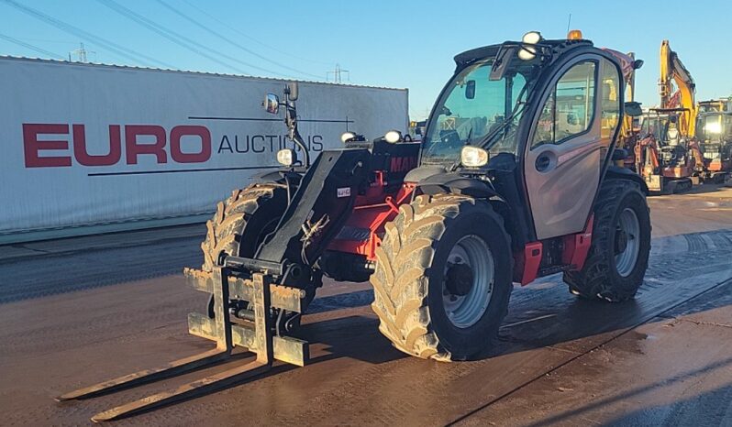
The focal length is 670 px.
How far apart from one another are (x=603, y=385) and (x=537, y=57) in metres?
2.92

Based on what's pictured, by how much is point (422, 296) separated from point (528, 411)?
3.37ft

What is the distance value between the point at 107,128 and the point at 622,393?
1148cm

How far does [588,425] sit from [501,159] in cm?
239

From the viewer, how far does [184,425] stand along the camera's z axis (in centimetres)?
409

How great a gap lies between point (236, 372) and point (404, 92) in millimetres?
15589

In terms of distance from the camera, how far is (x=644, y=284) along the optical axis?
26.2 ft

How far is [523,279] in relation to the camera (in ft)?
18.9

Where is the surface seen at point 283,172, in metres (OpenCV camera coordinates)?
(-0.75, -0.37, 6.11)

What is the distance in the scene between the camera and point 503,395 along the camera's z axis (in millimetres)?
4543

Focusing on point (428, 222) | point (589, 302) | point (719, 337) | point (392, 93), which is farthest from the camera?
point (392, 93)

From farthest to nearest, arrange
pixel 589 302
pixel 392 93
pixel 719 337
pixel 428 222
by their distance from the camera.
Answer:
1. pixel 392 93
2. pixel 589 302
3. pixel 719 337
4. pixel 428 222

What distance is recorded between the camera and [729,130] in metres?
25.2

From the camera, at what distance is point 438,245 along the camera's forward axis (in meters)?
4.78

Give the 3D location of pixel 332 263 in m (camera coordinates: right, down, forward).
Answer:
(-0.30, 0.44, 5.94)

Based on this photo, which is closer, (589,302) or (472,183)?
(472,183)

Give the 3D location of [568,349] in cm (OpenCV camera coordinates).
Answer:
(167, 113, 555)

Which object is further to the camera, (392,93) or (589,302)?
(392,93)

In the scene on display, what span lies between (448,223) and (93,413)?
2.69 m

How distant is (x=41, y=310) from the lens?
7137 mm

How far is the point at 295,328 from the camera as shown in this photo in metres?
5.10

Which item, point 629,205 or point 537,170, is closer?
point 537,170

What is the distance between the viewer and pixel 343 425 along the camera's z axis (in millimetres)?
4098
